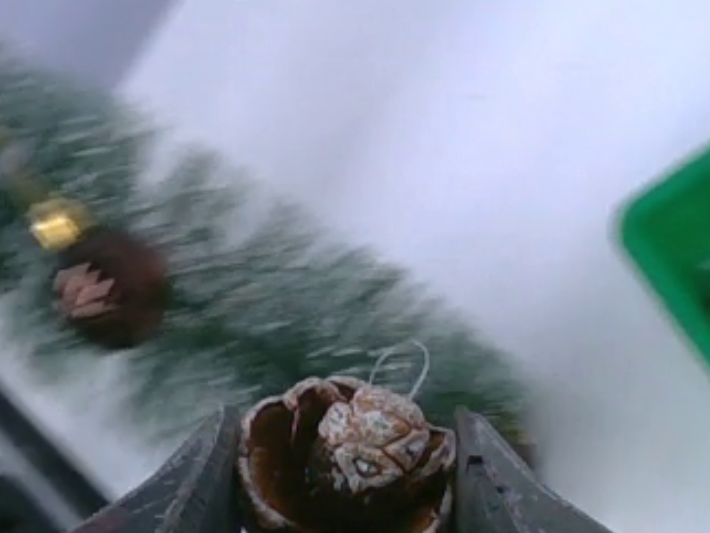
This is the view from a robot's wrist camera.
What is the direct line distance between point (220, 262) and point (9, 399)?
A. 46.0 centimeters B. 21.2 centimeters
A.
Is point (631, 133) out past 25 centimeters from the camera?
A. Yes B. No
A.
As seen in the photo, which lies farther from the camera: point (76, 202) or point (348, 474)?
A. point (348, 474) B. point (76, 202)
B.
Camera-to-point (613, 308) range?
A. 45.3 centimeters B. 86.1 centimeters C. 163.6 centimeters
A.
